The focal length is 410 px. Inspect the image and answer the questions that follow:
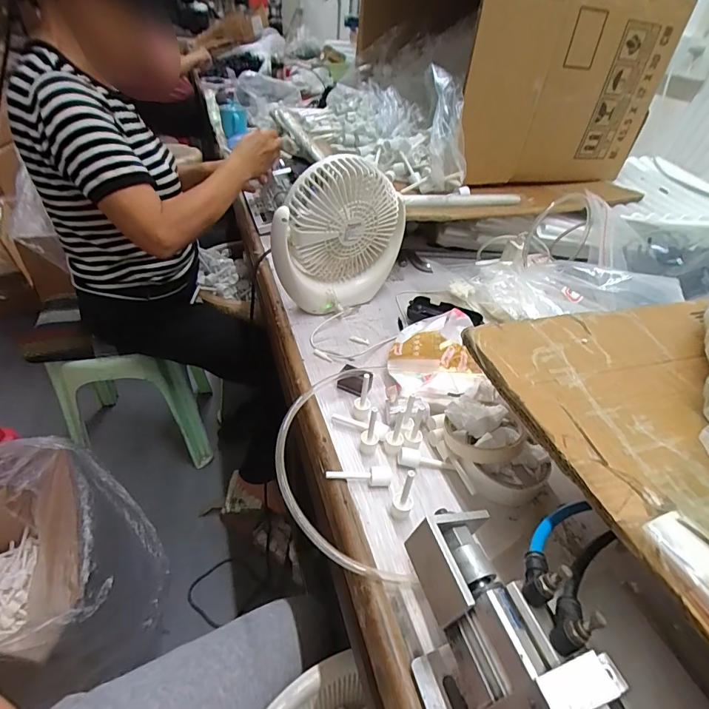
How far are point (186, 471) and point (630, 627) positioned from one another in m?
1.199

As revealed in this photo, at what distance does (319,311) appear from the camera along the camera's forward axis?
2.115 ft

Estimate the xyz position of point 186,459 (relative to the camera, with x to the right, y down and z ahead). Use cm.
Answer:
(-51.7, 32.4, 127.4)

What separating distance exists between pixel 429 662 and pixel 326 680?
208mm

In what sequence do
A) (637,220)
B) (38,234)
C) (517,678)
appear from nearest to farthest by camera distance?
(517,678) < (637,220) < (38,234)

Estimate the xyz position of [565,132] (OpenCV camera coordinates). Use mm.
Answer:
(410, -433, 807)

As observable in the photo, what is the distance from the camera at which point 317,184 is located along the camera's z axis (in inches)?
20.63

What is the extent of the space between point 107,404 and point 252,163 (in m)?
1.010

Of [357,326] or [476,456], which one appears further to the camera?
[357,326]

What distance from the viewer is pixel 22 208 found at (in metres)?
1.318

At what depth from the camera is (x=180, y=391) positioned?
40.88 inches

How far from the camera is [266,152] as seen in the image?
2.479 feet

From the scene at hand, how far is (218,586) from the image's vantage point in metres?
1.017

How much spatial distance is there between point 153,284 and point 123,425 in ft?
2.400

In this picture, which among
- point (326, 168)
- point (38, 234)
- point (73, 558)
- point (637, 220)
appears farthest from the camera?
point (38, 234)

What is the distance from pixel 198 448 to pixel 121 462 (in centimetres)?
27.4

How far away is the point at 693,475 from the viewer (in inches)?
11.15

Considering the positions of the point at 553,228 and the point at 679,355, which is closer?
the point at 679,355

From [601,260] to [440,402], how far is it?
42.3 cm

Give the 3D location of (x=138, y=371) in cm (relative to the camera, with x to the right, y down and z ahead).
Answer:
(-49.7, 4.0, 95.6)

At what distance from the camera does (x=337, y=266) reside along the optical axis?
615 mm

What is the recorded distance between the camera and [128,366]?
948 mm

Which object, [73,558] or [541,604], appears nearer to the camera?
[541,604]
